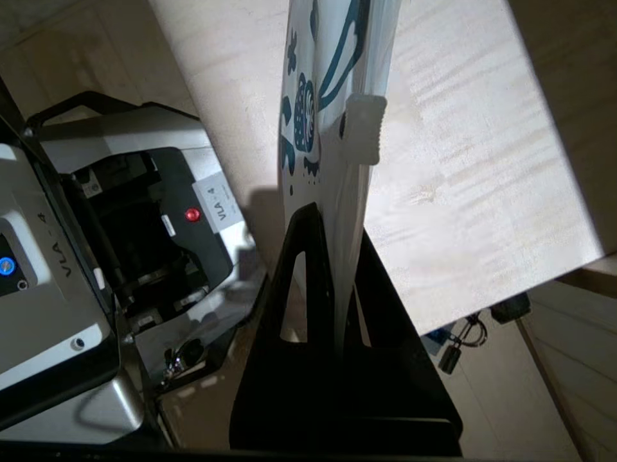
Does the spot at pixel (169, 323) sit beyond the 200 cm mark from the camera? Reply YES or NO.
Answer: NO
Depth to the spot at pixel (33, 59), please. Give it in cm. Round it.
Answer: 101 cm from the camera.
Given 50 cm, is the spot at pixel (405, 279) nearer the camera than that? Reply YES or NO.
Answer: YES
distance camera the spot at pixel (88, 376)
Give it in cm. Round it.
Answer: 37 cm.
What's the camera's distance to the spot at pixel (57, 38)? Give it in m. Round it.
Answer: It's roughly 1.01 m from the lens.
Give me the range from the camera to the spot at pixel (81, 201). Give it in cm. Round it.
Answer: That's 47 cm.
